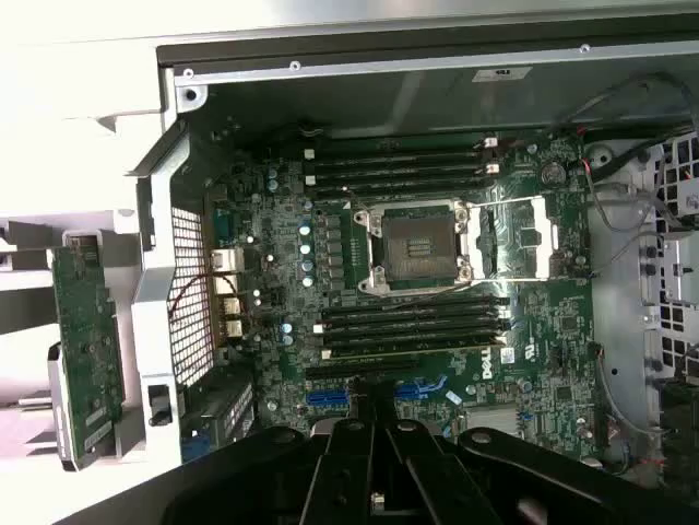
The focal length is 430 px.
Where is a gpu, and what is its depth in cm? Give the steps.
Pixel: (85, 339)
Endpoints: (78, 236), (101, 454)
Span in the image = √((101 − 78)² + (454 − 236)²) = 219 px
Actual span ≈ 16.7 cm
Distance from the camera = focal length × actual span ÷ span in the image = 430 × 16.7 ÷ 219 = 32.8 cm
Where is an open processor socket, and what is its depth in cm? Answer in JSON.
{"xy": [415, 246], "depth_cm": 35.1}
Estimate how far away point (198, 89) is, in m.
0.201
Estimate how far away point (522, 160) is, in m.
0.353
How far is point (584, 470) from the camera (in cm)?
8.8
